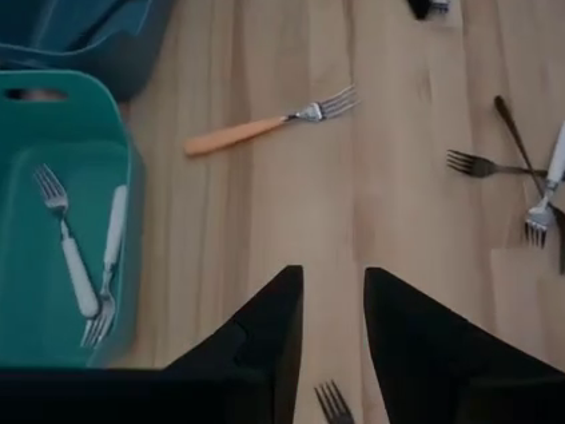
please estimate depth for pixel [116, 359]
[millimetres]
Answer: 419
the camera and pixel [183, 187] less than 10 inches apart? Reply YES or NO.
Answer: NO
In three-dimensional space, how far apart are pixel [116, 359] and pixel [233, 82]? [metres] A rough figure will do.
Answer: 0.32
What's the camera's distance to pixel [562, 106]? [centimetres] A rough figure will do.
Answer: 48
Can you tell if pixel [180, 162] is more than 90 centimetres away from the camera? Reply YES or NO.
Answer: NO
